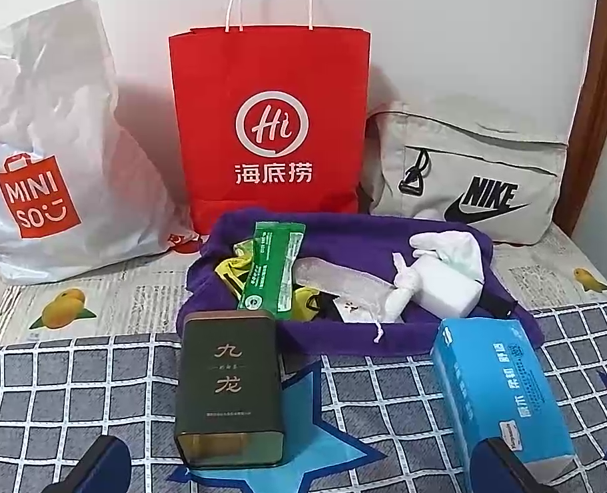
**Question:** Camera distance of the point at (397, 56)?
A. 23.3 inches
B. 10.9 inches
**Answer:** A

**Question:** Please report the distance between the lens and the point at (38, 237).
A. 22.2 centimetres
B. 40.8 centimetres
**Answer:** B

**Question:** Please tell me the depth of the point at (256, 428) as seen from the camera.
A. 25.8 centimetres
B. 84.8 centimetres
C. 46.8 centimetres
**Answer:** A

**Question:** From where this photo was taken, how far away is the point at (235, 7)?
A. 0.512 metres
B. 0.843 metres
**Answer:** A

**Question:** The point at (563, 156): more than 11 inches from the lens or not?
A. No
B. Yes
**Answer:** B

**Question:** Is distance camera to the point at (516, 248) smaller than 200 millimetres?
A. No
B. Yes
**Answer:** A

